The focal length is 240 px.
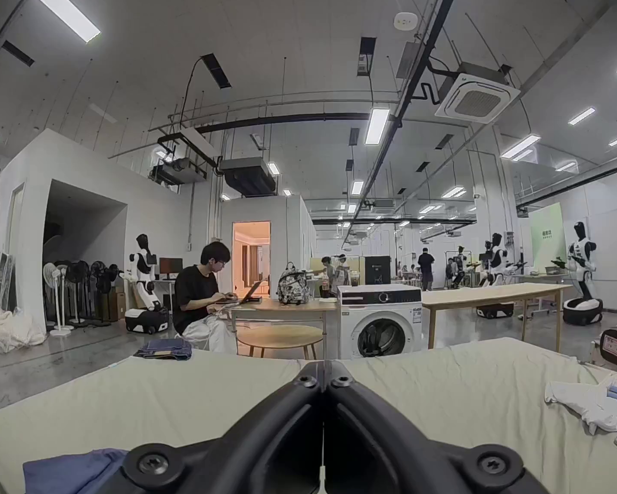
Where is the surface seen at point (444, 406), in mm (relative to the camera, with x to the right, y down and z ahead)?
(410, 485, 569)

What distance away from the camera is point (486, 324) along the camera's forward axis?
3.382 meters

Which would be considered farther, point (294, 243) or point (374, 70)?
point (294, 243)

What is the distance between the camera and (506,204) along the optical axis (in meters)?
5.444

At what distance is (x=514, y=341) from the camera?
0.940m

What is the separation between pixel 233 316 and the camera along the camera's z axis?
1.777m

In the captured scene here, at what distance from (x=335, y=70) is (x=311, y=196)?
4.877 metres

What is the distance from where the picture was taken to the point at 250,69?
4.458 metres

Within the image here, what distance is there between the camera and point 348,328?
64.22 inches

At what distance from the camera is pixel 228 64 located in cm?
421.5

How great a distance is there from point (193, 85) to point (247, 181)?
2.860 metres

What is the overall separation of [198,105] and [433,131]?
701.6 cm

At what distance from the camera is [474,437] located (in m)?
0.387

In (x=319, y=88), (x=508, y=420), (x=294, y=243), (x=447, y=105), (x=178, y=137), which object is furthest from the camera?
(x=294, y=243)

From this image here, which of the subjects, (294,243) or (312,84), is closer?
(312,84)

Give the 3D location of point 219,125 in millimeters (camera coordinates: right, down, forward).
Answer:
(-1722, -2318, 4163)

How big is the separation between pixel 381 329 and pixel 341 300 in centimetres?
36.6

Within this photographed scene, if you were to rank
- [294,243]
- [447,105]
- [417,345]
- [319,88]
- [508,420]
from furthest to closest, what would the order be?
[294,243], [319,88], [447,105], [417,345], [508,420]

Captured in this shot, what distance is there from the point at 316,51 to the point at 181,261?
222.52 inches

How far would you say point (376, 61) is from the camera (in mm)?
4237

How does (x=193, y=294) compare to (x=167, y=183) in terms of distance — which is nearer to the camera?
(x=193, y=294)

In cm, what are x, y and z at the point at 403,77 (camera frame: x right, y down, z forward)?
(212.7, -394.6, 453.8)

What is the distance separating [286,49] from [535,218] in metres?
6.386
